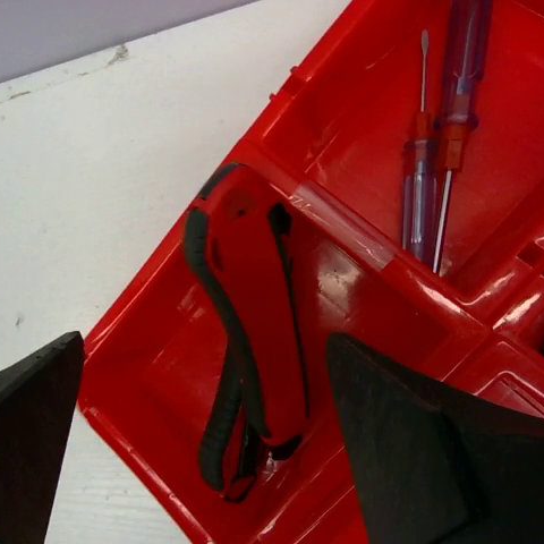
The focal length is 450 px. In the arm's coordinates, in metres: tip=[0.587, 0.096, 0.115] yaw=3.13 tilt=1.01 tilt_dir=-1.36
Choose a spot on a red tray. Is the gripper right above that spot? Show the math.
Red tray: at (468, 328)
Going straight down, the gripper lands at: (238, 341)
Offset right in the picture: about 0.087 m
Offset up in the picture: about 0.004 m
Picture right, in the arm's axes = (cos(yaw), sin(yaw)) = (cos(3.13), sin(3.13)) = (-1.000, 0.012)
Picture up, in the arm's axes = (-sin(yaw), cos(yaw)) = (-0.012, -1.000)
Move = offset right * picture right + offset up * picture up = 0.087 * (-1.000, 0.012) + 0.004 * (-0.012, -1.000) = (-0.087, -0.003) m
New position = tip + move = (0.587, 0.096) + (-0.087, -0.003) = (0.500, 0.093) m
Distance to move = sqrt((-0.087)^2 + (-0.003)^2) = 0.087 m
Lined up (within 0.02 m)? 0.087 >= 0.02, so no
